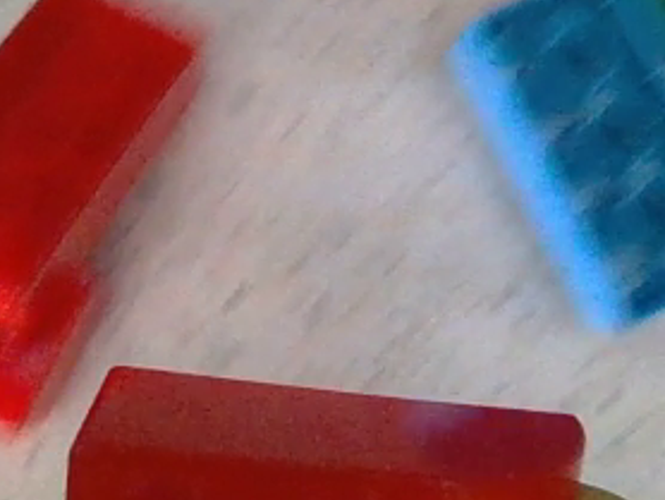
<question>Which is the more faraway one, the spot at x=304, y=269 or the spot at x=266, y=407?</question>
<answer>The spot at x=304, y=269.</answer>
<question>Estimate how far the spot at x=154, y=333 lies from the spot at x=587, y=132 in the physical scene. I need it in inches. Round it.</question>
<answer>About 4in.</answer>
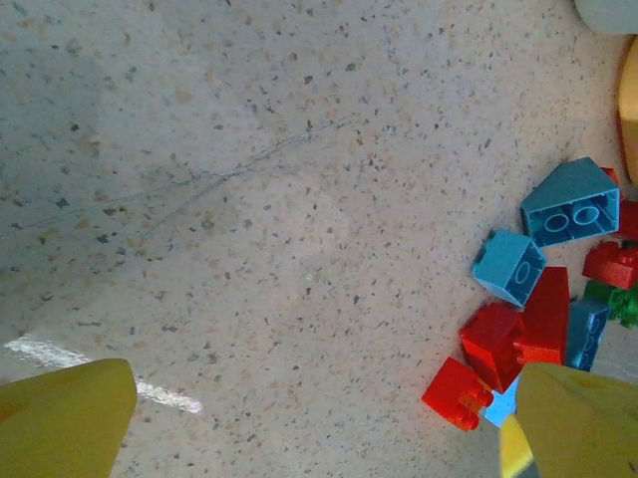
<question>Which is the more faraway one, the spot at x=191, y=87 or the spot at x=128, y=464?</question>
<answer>The spot at x=128, y=464.</answer>
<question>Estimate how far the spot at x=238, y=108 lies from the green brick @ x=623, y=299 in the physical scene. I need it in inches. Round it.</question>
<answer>About 14in.</answer>
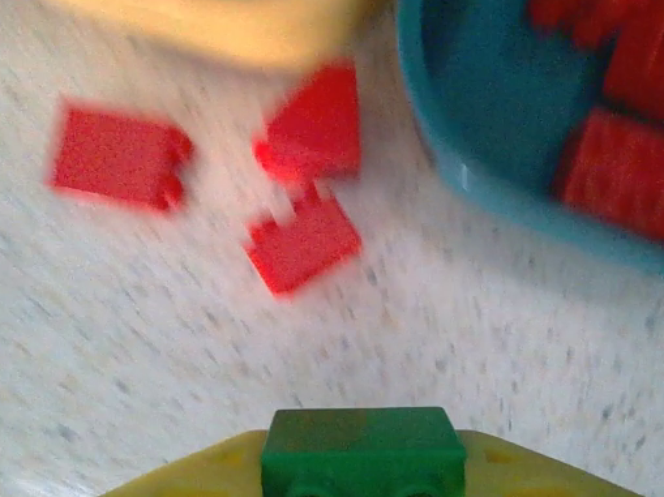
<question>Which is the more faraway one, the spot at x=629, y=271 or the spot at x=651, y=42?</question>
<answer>The spot at x=629, y=271.</answer>
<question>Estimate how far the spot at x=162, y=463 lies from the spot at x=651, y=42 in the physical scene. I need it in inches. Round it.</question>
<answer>About 8in.</answer>
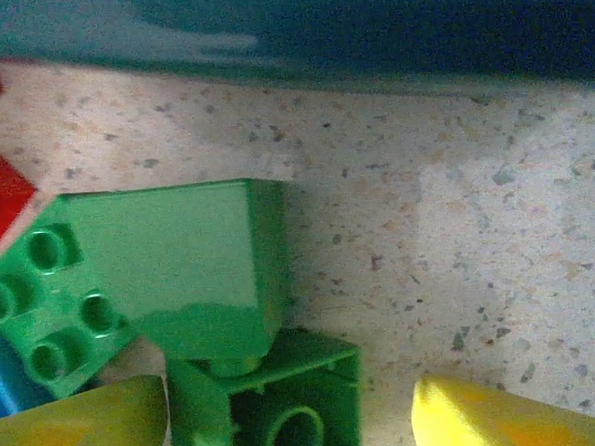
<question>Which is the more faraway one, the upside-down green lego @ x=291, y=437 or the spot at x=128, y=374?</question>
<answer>The spot at x=128, y=374.</answer>
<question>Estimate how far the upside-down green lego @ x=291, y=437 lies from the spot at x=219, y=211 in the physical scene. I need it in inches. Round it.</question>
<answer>About 2in.</answer>
